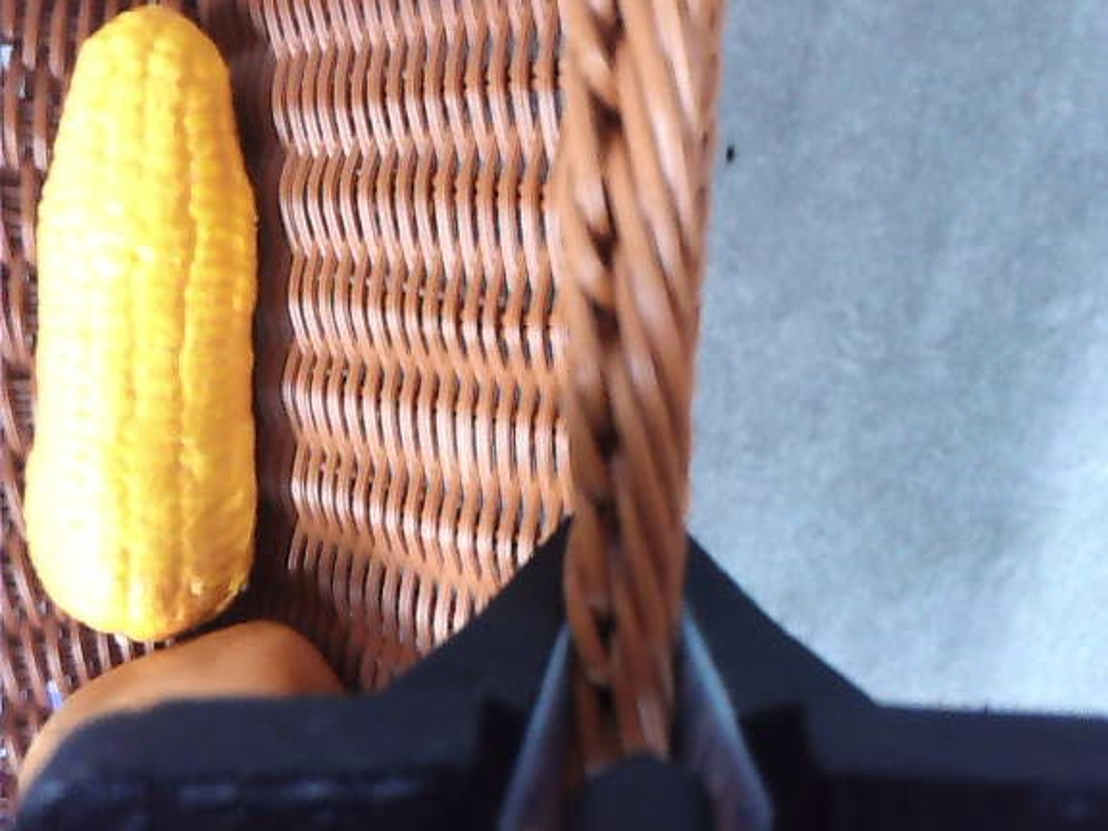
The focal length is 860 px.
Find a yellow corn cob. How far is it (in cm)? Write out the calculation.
Position in the image: (139, 324)
Endpoints: (133, 639), (163, 9)
Size in the image = √((163 − 133)² + (639 − 9)²) = 631 px
True size ≈ 14.2 cm
Depth = focal length × true size ÷ size in the image = 860 × 14.2 ÷ 631 = 19.4 cm
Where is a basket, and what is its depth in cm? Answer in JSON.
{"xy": [416, 291], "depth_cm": 18.6}
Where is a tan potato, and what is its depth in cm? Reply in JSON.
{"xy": [183, 666], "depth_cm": 19.8}
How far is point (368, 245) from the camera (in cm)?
19.3
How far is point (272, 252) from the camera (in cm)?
21.0
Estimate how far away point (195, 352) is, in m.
0.196
